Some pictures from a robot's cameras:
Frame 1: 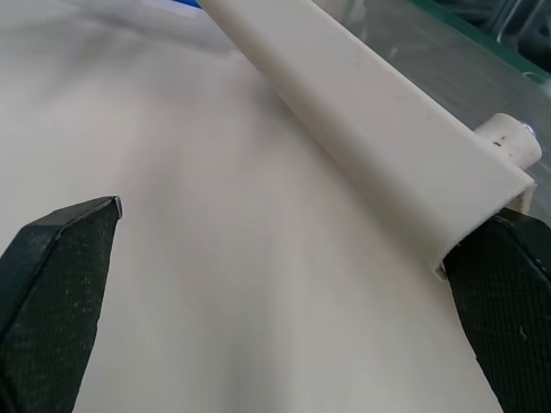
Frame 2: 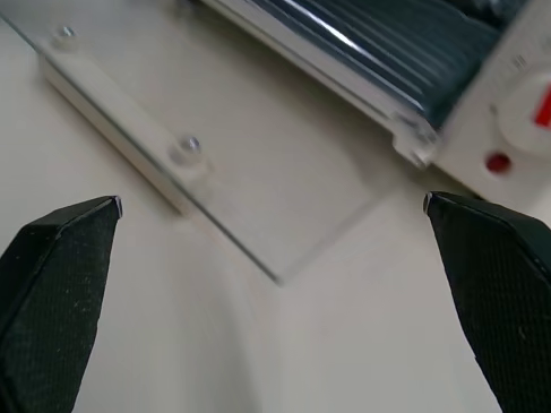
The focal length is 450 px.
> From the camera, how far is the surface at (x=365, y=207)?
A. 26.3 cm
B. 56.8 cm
A.
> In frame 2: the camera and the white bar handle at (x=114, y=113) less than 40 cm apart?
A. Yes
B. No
A.
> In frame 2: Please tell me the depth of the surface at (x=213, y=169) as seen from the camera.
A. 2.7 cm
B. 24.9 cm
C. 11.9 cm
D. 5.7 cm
B.
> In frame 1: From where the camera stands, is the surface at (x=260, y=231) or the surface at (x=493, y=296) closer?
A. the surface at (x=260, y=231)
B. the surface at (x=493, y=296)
B.
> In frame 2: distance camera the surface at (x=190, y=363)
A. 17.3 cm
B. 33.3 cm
A.
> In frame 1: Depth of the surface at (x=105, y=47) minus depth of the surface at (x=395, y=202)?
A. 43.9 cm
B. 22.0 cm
B.
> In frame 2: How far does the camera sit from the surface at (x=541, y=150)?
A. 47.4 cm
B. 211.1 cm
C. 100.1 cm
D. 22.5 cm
D.
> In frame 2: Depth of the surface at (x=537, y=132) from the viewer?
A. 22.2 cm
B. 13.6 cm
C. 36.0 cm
A.
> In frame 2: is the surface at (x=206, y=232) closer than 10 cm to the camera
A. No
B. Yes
A.
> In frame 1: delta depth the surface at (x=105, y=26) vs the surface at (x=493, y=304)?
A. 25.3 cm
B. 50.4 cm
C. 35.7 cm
A.
